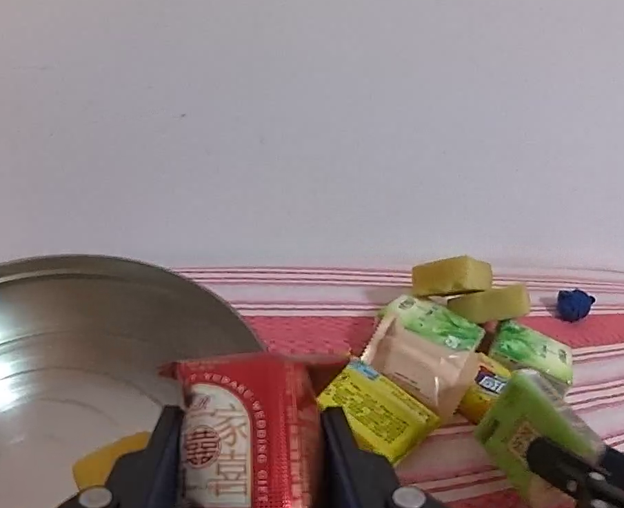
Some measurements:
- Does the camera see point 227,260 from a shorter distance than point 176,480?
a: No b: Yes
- a
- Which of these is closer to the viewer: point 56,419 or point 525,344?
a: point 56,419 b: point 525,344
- a
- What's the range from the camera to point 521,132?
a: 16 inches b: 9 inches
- a
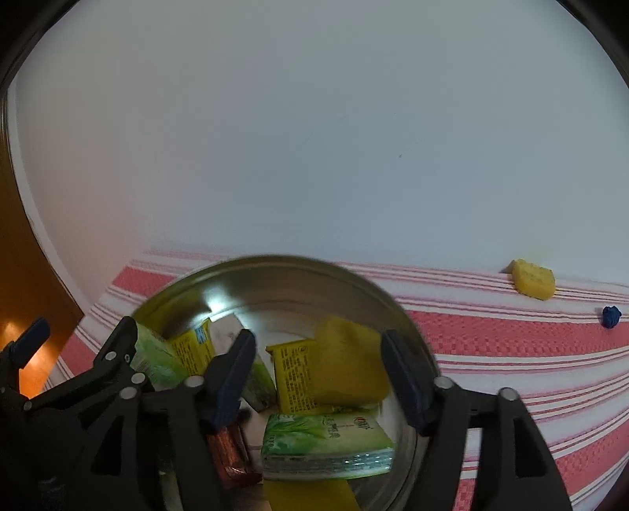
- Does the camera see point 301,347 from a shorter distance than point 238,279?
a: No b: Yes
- b
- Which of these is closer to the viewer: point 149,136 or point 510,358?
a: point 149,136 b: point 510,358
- b
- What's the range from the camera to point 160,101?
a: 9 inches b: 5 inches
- a
